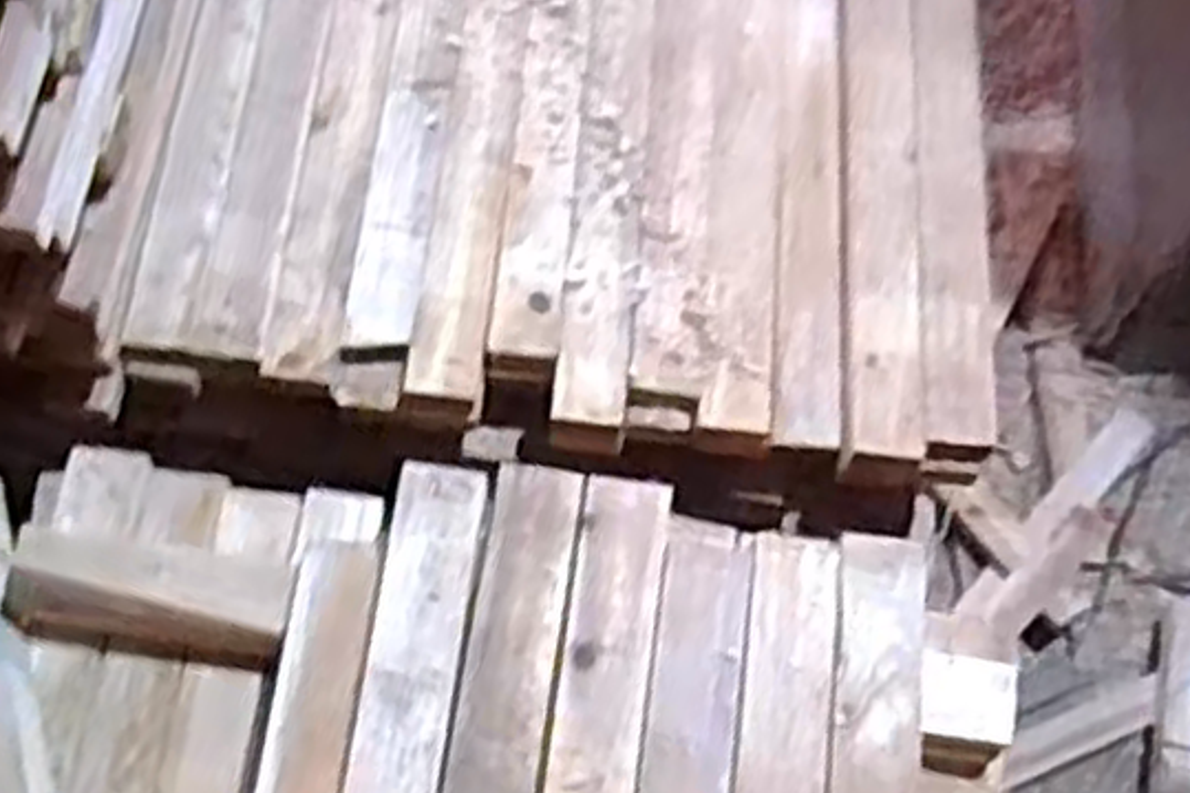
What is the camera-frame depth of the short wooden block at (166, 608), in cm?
73.1
